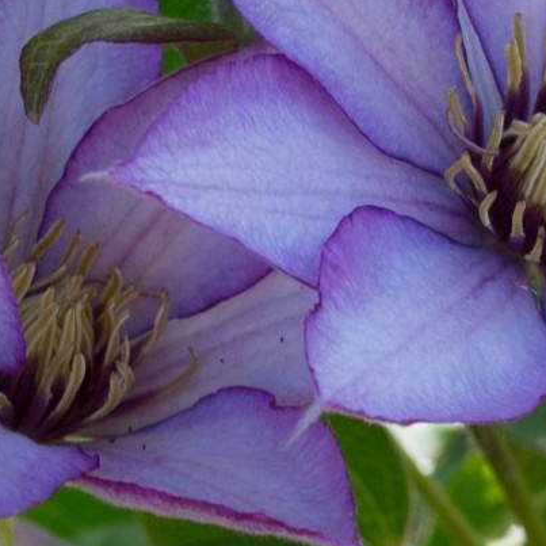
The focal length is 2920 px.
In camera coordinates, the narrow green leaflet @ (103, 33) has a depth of 28 centimeters.
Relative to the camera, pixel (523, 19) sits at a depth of 32 centimeters.
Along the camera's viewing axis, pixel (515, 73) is 32 centimeters out.
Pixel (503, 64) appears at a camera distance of 32 centimeters.
